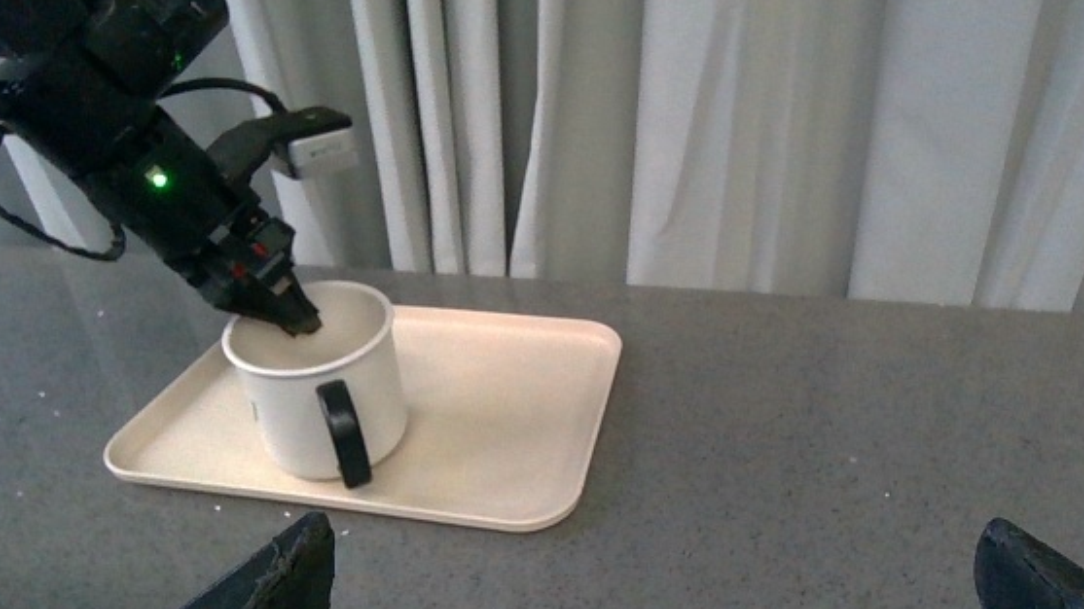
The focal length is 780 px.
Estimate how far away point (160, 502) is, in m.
0.456
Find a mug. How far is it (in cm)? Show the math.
Location: (310, 376)
Endpoints: (256, 420), (396, 355)
Size in the image = √((396 − 256)² + (420 − 355)²) = 154 px
Actual size ≈ 8.7 cm
Distance = focal length × actual size / size in the image = 780 × 8.7 / 154 = 44.1 cm
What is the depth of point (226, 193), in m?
0.389
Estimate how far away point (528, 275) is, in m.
0.704
